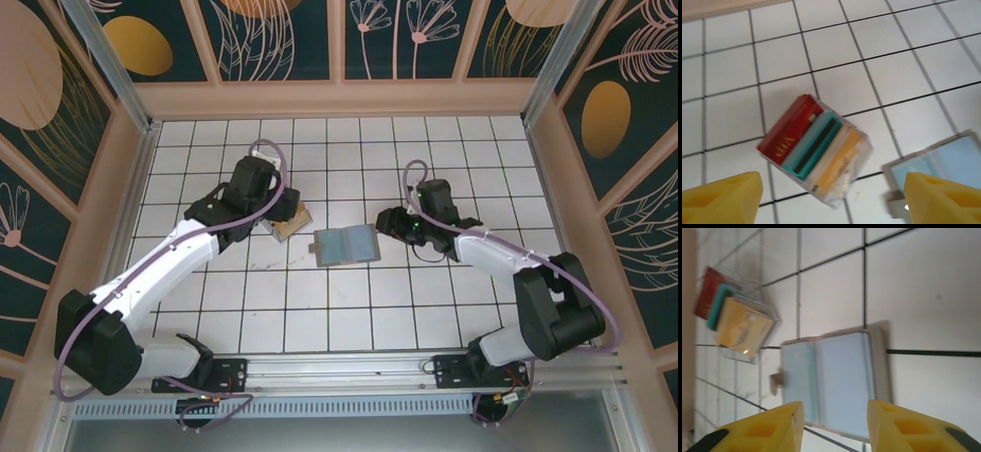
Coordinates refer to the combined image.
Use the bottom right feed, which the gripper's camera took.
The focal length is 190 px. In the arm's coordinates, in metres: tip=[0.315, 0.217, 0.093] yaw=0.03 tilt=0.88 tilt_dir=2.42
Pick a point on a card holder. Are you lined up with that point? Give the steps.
Card holder: at (836, 379)
Where the gripper would land if it went straight down: (899, 388)
Error right in the picture ≈ -0.062 m
Error up in the picture ≈ 0.005 m
Picture right, in the arm's axes = (cos(yaw), sin(yaw)) = (cos(0.03), sin(0.03)) = (1.000, 0.030)
Picture up, in the arm's axes = (-sin(yaw), cos(yaw)) = (-0.030, 1.000)
Move = error right × picture right + error up × picture up = -0.062 × (1.000, 0.030) + 0.005 × (-0.030, 1.000) = (-0.062, 0.003) m
Target = tip + move = (0.315, 0.217) + (-0.062, 0.003) = (0.253, 0.220) m
Length of the move = √((-0.062)² + 0.003²) = 0.062 m
Lined up (within 0.02 m)? 0.062 ≥ 0.02, so no
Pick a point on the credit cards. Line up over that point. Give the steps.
Credit cards: at (733, 316)
Where the gripper would land if it went straight down: (899, 388)
Error right in the picture ≈ -0.205 m
Error up in the picture ≈ 0.086 m
Picture right, in the arm's axes = (cos(yaw), sin(yaw)) = (cos(0.03), sin(0.03)) = (1.000, 0.030)
Picture up, in the arm's axes = (-sin(yaw), cos(yaw)) = (-0.030, 1.000)
Move = error right × picture right + error up × picture up = -0.205 × (1.000, 0.030) + 0.086 × (-0.030, 1.000) = (-0.208, 0.080) m
Target = tip + move = (0.315, 0.217) + (-0.208, 0.080) = (0.107, 0.297) m
Length of the move = √((-0.208)² + 0.080²) = 0.223 m
Already lined up (within 0.02 m)? 0.223 ≥ 0.02, so no
